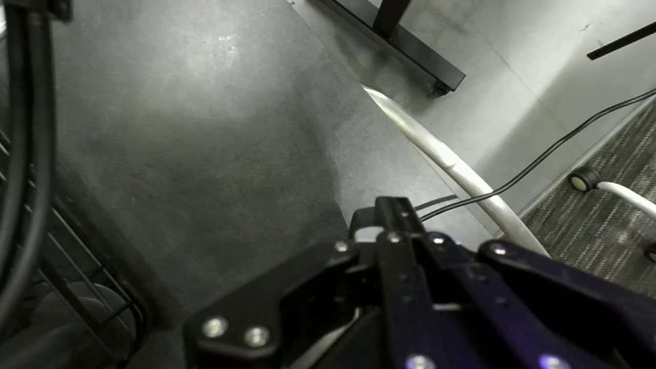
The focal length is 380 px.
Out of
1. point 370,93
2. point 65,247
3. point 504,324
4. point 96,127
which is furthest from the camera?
point 370,93

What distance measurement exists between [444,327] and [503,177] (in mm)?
1357

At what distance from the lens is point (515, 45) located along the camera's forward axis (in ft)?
4.230

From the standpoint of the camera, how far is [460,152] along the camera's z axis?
1299 millimetres

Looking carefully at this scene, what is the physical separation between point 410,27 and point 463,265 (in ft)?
4.287

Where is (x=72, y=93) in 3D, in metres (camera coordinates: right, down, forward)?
(-0.244, -0.088, 0.357)

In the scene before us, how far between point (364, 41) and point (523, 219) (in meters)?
0.827

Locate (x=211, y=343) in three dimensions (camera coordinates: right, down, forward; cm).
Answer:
(-2.5, 3.4, 8.0)

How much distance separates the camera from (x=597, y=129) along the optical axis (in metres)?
1.321

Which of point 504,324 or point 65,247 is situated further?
point 65,247

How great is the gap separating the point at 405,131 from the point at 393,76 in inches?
34.13

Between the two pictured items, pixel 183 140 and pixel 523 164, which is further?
pixel 523 164

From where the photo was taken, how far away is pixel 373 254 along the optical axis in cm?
12.3

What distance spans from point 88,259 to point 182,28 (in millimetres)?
224

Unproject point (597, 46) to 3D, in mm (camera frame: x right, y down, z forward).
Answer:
(929, -483, 1304)

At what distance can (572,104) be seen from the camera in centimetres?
131.3

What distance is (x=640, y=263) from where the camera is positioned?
135.5 cm

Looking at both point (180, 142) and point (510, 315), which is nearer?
point (510, 315)

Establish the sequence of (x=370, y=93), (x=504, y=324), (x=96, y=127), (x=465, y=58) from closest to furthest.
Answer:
1. (x=504, y=324)
2. (x=96, y=127)
3. (x=370, y=93)
4. (x=465, y=58)

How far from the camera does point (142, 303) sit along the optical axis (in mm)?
316

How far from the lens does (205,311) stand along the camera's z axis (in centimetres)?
9.1

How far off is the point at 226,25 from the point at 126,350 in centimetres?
29.2

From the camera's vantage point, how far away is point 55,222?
310 millimetres
